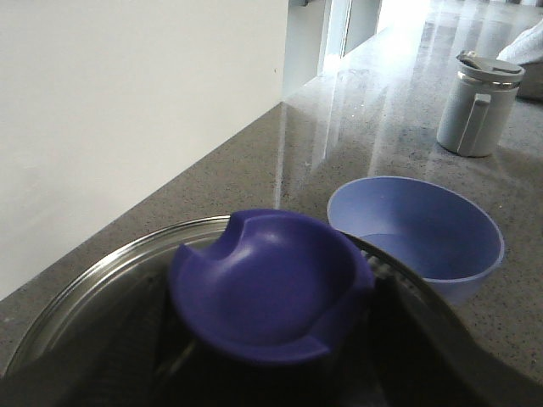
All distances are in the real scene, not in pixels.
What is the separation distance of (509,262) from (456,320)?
1.073 ft

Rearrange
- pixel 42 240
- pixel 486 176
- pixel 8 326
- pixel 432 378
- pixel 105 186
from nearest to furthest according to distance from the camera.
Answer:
pixel 432 378 → pixel 8 326 → pixel 42 240 → pixel 105 186 → pixel 486 176

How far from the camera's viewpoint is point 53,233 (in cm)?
37.7

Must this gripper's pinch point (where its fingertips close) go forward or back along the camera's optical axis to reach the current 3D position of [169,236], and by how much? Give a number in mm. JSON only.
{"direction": "forward", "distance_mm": 81}

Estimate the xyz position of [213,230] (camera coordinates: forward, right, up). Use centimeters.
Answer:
(19.9, -2.8, -2.1)

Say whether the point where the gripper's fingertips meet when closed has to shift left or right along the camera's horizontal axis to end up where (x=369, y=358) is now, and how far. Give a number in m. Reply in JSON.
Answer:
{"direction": "right", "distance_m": 0.027}

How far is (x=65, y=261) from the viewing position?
0.386m

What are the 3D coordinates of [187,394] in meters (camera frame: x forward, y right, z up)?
(0.111, -0.022, -0.055)

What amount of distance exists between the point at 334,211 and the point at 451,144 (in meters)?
0.311

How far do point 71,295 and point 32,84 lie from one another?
0.219 m

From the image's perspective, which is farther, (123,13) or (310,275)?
(123,13)

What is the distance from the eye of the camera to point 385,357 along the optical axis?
10.3 cm

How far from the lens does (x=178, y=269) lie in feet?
0.367

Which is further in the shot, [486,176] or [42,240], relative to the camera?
[486,176]

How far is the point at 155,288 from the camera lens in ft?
0.329

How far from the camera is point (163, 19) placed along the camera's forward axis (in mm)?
427

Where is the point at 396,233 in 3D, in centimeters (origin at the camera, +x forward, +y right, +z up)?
(44.4, 13.2, -5.0)

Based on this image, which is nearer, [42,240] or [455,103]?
[42,240]

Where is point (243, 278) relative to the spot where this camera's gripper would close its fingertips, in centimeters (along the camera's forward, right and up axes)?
(0.4, -0.8, 0.7)

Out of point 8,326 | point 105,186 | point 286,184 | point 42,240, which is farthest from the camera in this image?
point 286,184

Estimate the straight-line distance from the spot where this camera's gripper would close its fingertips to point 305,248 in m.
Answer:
0.021

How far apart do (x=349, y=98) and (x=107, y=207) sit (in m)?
0.522

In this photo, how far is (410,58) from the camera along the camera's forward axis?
105.4 cm

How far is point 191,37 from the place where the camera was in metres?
0.477

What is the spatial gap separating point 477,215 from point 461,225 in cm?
2.1

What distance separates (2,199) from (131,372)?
0.976 ft

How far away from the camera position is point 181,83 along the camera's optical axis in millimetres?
485
